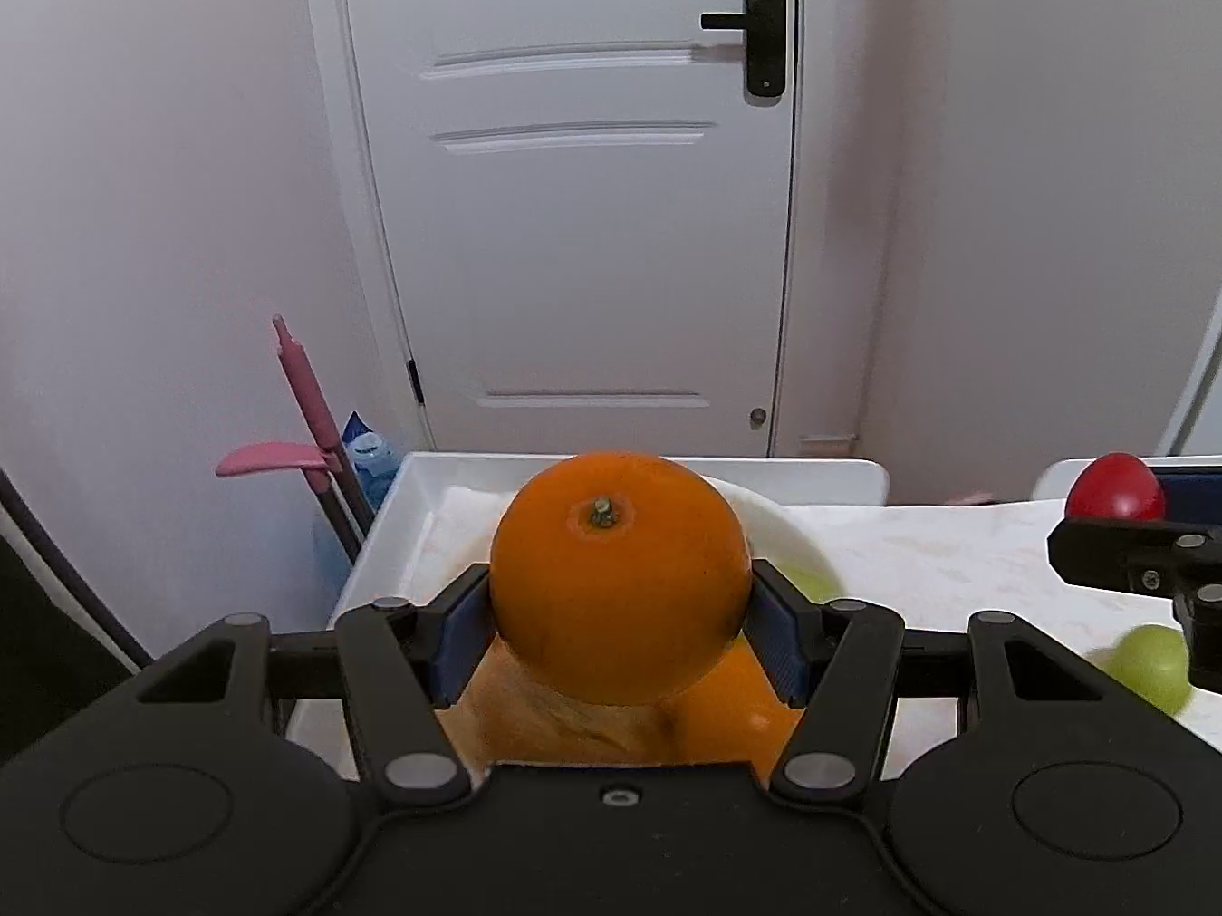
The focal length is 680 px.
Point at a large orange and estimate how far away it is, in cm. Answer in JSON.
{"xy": [618, 557], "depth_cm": 12.3}
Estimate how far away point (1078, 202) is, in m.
0.53
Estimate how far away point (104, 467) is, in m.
0.60
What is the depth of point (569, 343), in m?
1.35
